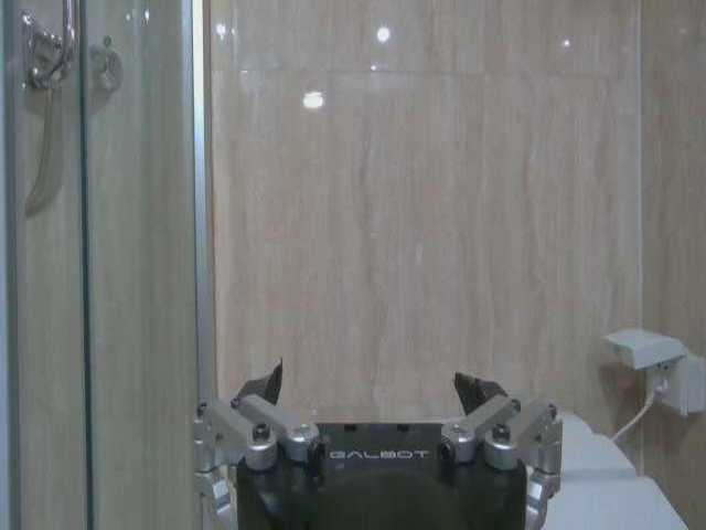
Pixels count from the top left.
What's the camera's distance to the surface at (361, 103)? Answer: 84.3 cm
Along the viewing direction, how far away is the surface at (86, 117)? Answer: 42.8 cm
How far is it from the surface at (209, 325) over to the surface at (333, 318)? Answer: 26.9 cm
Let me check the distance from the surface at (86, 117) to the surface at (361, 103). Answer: 55.7 cm
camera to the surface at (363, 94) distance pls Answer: 84.4 cm
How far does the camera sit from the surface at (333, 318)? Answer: 81.3 cm
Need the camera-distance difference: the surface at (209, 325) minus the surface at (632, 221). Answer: -12.9 cm
